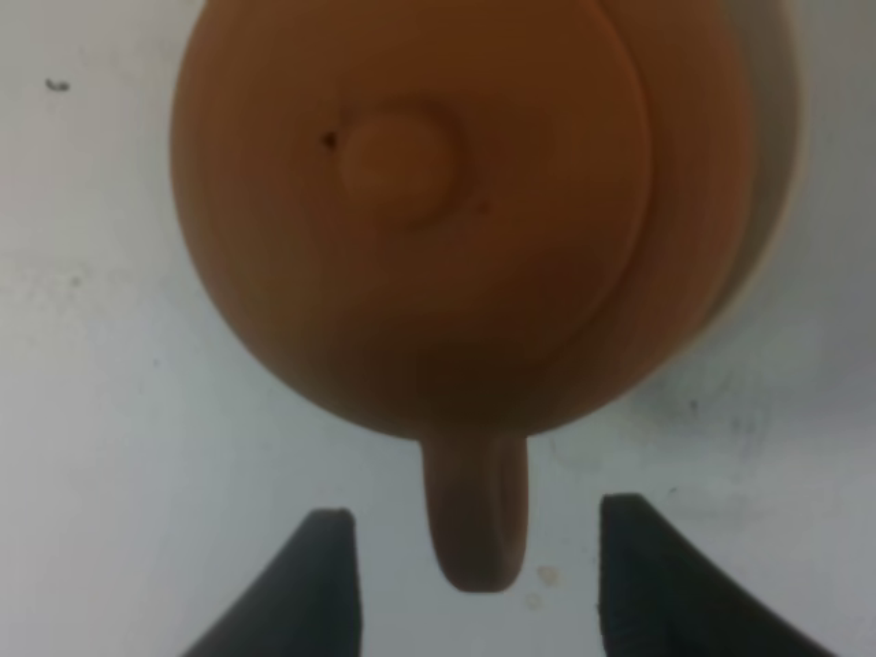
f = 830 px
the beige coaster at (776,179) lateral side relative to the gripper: Right
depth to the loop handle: 12.6 cm
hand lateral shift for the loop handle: Right: 0.3 cm
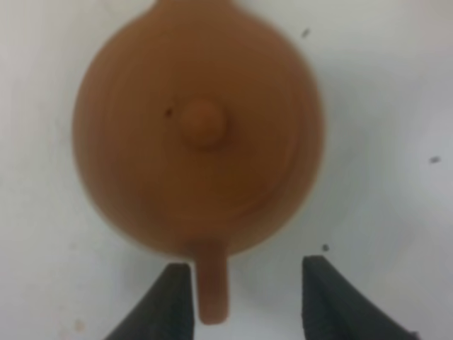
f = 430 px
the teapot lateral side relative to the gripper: Left
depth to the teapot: 18.5 cm
